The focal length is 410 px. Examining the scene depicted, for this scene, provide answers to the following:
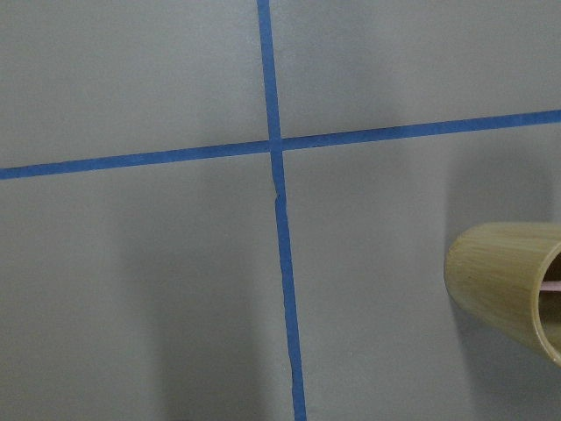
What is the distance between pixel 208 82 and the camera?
34.5 cm

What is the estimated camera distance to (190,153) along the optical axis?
0.35 m

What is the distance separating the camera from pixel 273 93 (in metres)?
0.34

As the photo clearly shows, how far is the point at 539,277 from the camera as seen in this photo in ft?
0.69

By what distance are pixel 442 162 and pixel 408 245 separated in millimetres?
73

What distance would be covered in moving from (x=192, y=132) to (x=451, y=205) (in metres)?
0.23

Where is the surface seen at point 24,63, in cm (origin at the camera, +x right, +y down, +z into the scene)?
(-22.5, -12.8, 35.4)

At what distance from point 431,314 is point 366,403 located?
92 mm

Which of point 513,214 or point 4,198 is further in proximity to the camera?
point 4,198

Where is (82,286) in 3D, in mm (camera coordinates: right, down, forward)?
(-172, 67, 351)

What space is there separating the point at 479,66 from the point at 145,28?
283 millimetres

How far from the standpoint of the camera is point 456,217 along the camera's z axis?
334 mm

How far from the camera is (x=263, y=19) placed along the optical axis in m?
0.34

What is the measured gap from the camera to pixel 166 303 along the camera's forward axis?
1.139 ft

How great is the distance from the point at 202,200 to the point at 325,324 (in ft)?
0.48

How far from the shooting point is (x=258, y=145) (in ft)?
1.12

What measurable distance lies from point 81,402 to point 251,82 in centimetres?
31.2

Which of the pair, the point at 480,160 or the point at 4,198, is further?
the point at 4,198

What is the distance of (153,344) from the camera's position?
1.141ft

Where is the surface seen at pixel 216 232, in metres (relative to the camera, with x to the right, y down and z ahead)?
(-0.055, 0.020, 0.345)
